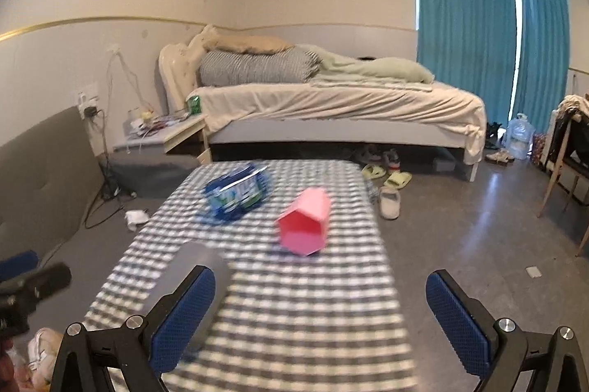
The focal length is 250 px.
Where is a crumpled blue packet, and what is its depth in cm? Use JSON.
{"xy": [236, 196], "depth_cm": 37.6}
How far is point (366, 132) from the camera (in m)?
1.48
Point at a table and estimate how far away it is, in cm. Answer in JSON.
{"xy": [280, 330], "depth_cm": 23.0}
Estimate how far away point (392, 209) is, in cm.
128.0
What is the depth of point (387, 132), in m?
1.47
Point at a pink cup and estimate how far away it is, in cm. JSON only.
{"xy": [304, 223], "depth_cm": 30.7}
